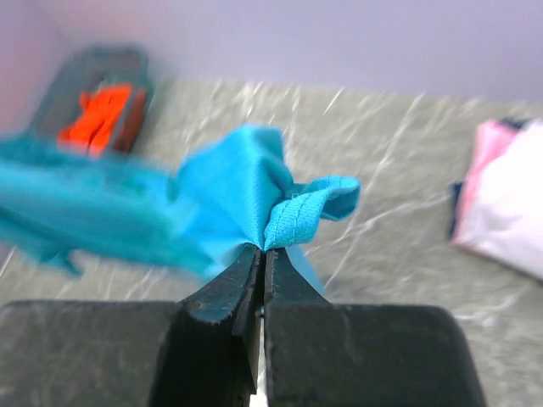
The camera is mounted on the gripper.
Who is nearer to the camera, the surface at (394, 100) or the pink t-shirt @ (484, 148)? pink t-shirt @ (484, 148)
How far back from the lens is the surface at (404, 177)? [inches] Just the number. 22.5
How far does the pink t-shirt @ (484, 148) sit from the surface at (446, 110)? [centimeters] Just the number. 12.6
